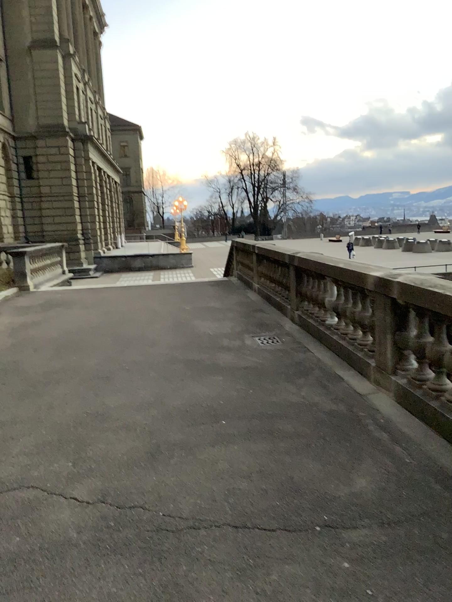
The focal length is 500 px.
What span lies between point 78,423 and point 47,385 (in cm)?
103

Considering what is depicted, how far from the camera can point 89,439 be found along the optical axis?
3623 millimetres

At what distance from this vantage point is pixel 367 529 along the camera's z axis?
8.48 feet

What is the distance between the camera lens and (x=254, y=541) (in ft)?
8.13

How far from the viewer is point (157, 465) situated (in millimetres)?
3219

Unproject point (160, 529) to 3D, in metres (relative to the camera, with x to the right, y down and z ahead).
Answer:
(-0.33, 1.20, 2.56)

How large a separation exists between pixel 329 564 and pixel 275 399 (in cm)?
210

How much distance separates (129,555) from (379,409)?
2518mm

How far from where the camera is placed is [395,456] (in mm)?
3355

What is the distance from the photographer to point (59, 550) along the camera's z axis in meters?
2.40

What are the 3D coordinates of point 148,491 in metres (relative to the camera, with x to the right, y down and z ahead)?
(-0.45, 1.15, 2.92)

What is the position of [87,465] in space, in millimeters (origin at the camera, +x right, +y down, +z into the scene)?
(-890, 1106, 3234)

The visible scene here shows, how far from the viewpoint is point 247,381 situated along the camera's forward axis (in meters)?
4.88

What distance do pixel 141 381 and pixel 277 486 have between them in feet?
7.29

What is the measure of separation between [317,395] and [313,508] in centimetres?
180

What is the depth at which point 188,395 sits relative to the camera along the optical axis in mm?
4500

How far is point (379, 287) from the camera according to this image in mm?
4336
